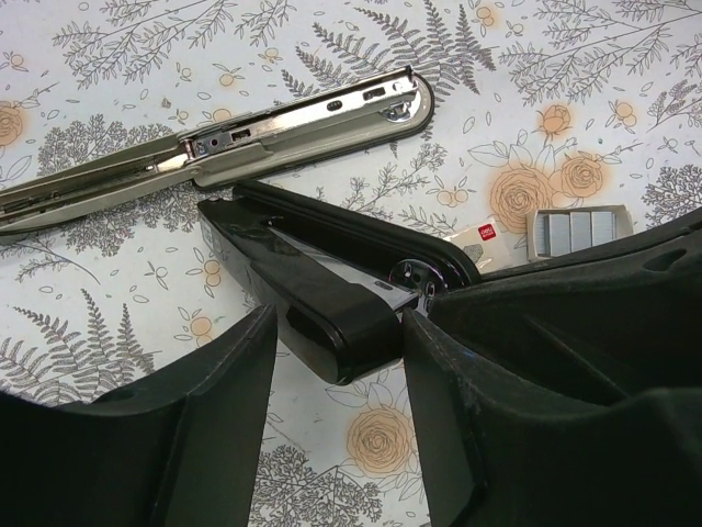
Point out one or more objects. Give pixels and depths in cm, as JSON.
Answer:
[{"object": "grey block", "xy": [576, 230], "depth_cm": 25.3}]

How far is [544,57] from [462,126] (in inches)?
2.80

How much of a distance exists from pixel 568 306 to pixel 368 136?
0.567 feet

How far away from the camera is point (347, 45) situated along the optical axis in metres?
0.274

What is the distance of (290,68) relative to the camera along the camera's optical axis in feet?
0.897

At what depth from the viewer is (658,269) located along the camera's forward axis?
0.108m

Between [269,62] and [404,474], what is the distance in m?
0.269

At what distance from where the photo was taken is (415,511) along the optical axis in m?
0.254

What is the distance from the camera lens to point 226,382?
0.289 feet

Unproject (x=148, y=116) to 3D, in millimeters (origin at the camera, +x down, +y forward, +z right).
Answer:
(-96, 271, -123)

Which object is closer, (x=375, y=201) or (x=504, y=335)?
(x=504, y=335)

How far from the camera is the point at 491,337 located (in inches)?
5.75

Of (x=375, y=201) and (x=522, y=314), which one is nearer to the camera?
(x=522, y=314)

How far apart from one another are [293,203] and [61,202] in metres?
0.140

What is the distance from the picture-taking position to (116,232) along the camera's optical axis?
0.266 metres

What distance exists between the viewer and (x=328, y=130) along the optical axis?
0.255m

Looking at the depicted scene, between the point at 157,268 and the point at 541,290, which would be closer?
the point at 541,290

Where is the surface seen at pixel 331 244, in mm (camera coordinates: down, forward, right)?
(-10, 195, -5)
